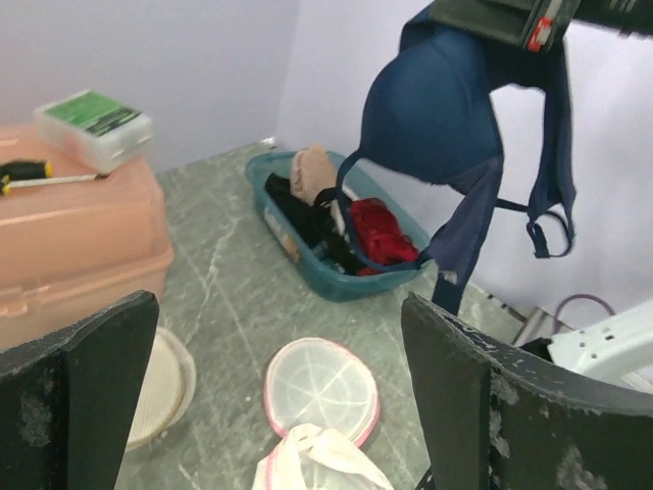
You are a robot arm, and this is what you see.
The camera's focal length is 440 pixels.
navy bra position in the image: x=437, y=113
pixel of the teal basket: x=272, y=218
